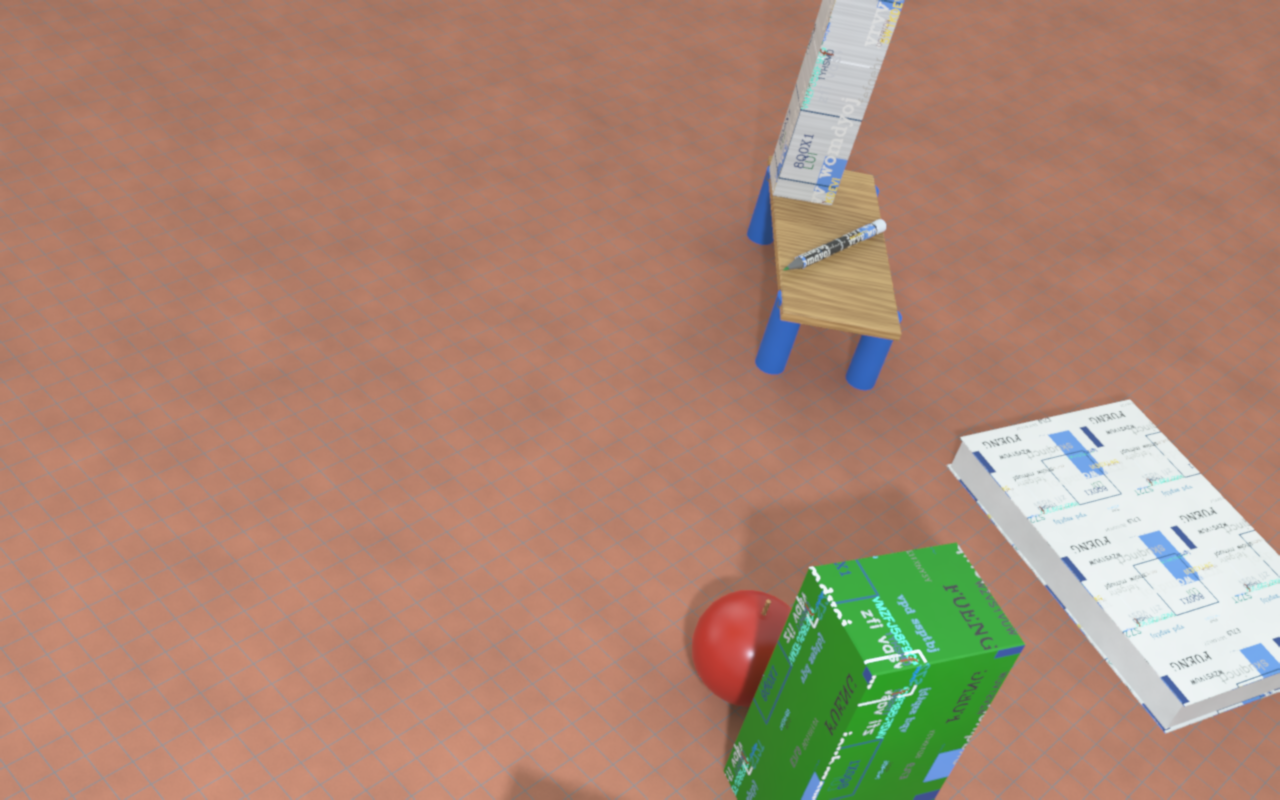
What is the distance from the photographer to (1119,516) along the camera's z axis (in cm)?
100.1

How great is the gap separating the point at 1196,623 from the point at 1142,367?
28.9 cm

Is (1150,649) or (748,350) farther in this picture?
(748,350)

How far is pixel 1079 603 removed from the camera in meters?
0.954

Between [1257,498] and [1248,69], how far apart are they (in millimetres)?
704

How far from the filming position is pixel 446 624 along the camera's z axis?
854mm

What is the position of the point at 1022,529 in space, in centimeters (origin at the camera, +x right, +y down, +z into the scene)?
(24.4, 8.3, 98.9)

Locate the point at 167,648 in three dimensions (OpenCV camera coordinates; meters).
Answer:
(-0.245, 0.129, 0.804)

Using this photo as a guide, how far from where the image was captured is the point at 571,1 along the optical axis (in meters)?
1.418

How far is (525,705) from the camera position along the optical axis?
0.825m

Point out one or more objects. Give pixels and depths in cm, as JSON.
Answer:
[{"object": "box", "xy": [875, 681], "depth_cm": 67.7}]

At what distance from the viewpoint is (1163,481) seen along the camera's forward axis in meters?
1.037

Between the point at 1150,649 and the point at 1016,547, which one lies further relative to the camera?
the point at 1016,547

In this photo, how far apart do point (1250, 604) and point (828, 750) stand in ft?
1.269

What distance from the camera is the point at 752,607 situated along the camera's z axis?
2.729 ft

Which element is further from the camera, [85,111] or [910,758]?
[85,111]

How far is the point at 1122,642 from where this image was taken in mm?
927

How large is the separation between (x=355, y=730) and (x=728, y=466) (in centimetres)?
31.5
